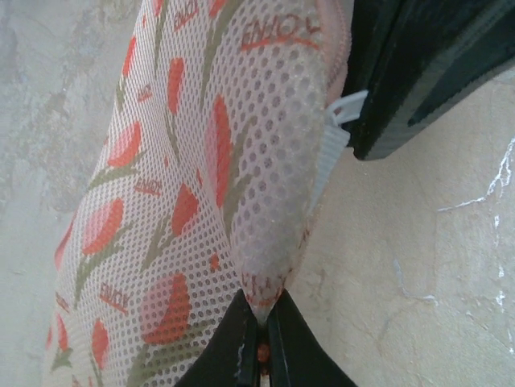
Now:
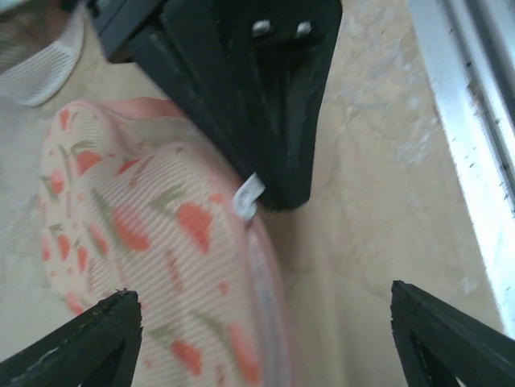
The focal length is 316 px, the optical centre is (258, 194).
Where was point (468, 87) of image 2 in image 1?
out of view
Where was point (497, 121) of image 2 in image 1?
out of view
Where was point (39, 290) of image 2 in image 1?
[51, 212]
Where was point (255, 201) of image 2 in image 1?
moved
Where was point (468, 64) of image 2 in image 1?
out of view
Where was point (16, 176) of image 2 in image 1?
[35, 64]
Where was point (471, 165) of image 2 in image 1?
out of view
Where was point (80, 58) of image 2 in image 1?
out of view
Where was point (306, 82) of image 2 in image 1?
moved
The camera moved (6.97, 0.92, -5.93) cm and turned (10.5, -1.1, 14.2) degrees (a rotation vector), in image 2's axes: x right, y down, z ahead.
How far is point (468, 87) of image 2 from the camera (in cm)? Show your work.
Same point in image 1: out of view, so can't triangulate
Depth: about 19.1 cm
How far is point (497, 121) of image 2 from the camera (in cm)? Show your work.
Same point in image 1: out of view, so can't triangulate
Depth: about 18.0 cm
